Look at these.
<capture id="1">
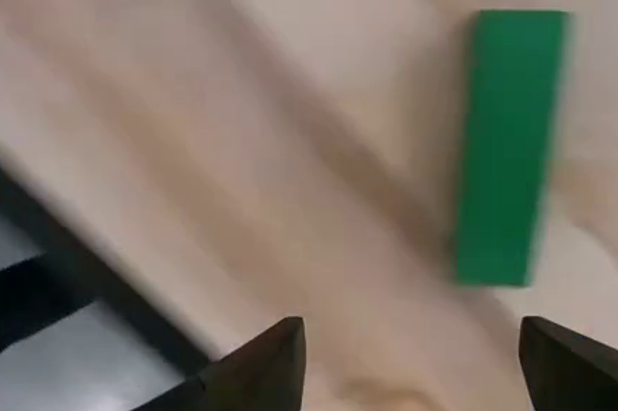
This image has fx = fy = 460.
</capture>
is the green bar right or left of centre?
Right
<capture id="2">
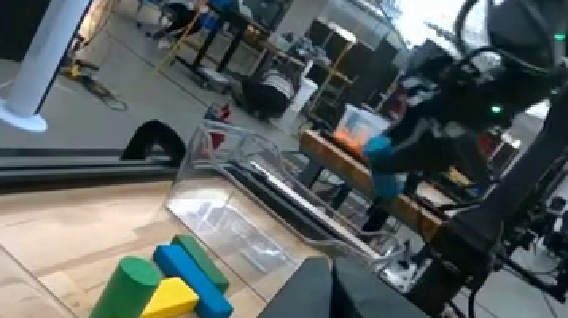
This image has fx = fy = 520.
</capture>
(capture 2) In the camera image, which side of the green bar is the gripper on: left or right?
Right
